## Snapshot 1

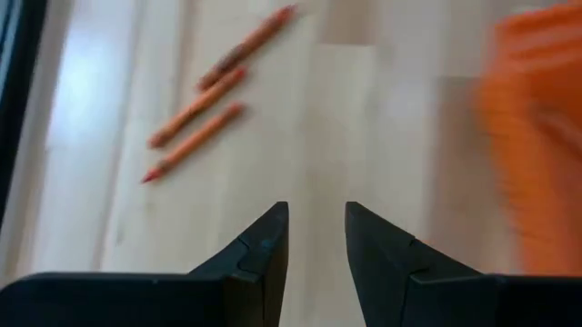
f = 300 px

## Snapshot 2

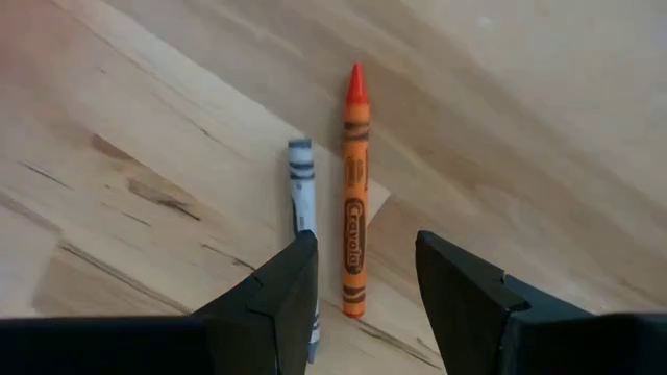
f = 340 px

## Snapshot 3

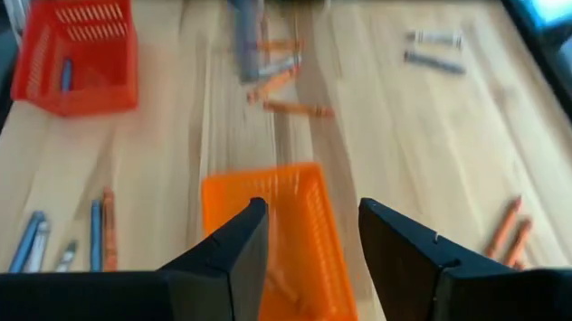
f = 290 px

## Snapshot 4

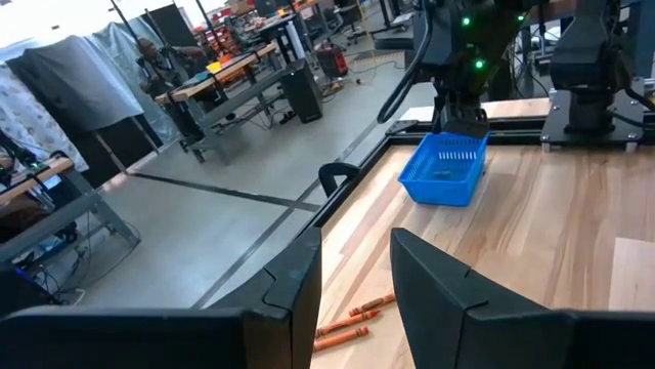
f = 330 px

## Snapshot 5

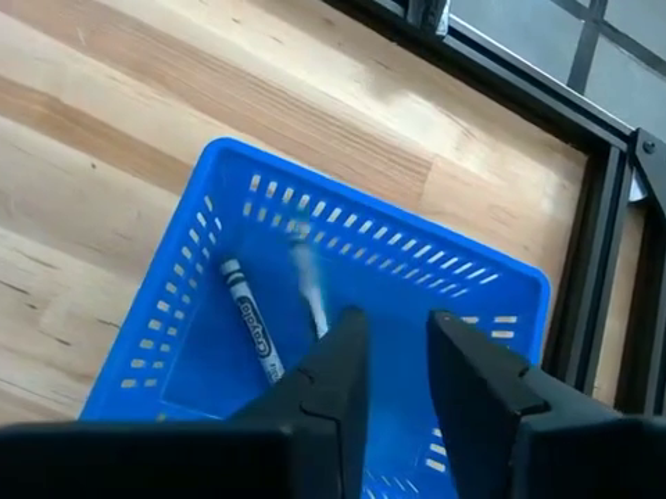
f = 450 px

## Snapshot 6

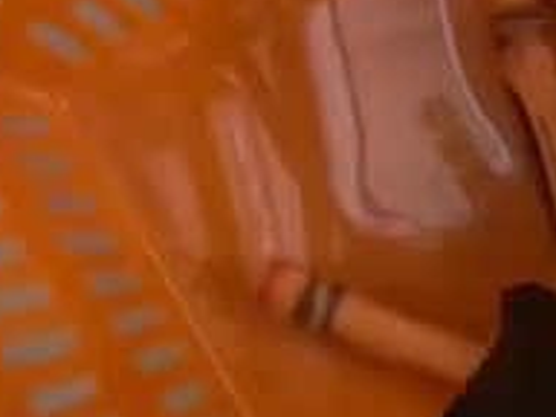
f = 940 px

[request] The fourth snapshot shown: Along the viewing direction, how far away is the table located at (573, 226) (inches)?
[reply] 16.5 in
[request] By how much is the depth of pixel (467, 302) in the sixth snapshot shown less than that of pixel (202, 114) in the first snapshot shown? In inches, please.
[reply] 2.2 in
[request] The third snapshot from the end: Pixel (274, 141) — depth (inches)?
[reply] 140.2 in
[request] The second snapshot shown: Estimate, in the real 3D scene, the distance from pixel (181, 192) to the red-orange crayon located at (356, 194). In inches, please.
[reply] 2.6 in
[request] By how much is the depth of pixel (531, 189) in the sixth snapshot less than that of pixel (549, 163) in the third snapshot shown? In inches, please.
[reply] 8.2 in
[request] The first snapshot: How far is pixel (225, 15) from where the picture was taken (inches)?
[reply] 8.6 in
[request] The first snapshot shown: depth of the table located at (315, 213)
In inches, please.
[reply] 7.6 in
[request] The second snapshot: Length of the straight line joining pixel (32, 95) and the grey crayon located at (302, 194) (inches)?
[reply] 4.2 in
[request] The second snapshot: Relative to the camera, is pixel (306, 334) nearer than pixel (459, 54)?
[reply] Yes
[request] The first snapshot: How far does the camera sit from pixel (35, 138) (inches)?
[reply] 9.2 in
